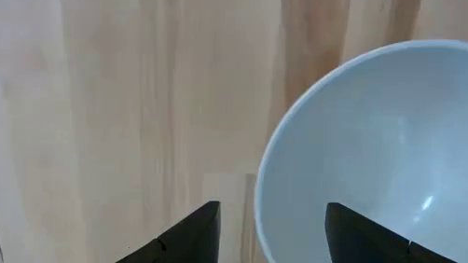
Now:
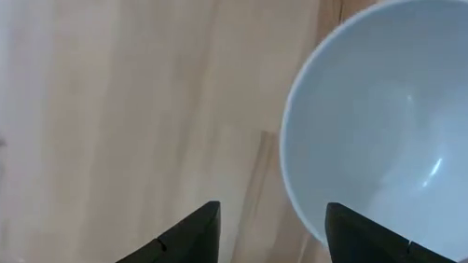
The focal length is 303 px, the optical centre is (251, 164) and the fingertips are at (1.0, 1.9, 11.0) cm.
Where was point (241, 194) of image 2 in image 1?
[237, 250]
